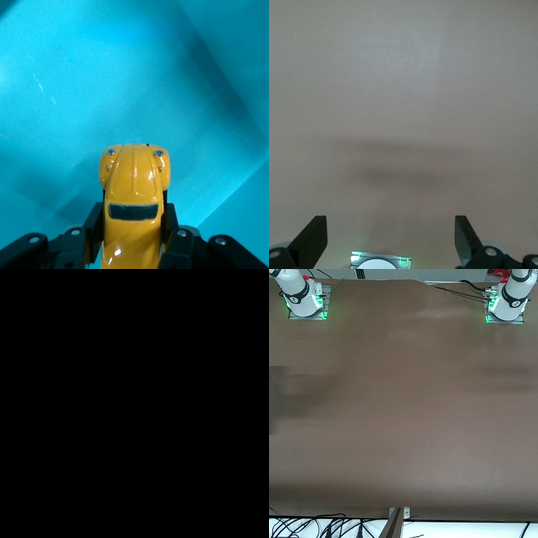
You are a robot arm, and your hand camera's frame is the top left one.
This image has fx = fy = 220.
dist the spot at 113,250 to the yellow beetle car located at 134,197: 31 millimetres
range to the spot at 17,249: 105 millimetres
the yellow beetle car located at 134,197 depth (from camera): 130 millimetres
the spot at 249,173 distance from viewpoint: 271 millimetres
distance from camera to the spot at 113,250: 124 millimetres
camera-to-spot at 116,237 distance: 124 millimetres
